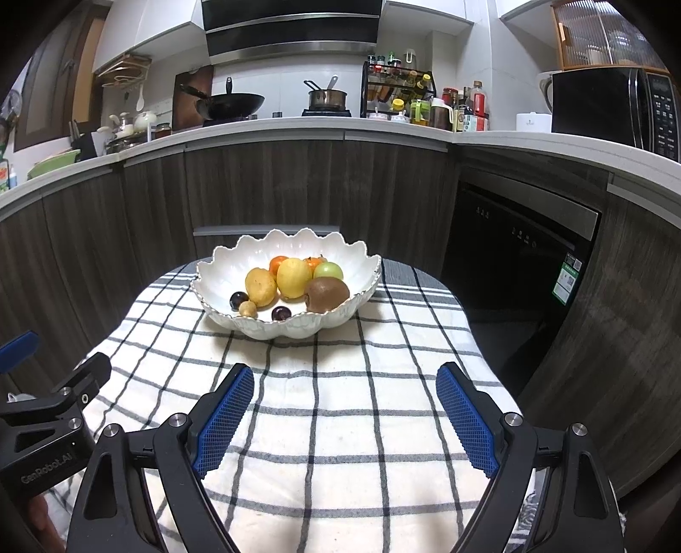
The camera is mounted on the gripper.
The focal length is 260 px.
I'm curious how wide the yellow oval fruit at (x=261, y=285) is. Answer in a sentence.
=> The physical width of the yellow oval fruit at (x=261, y=285) comes out to 47 mm.
How much distance separates the camera from the black dishwasher at (x=519, y=248)? Answer in a sentence.
=> The distance from the camera to the black dishwasher at (x=519, y=248) is 484 mm.
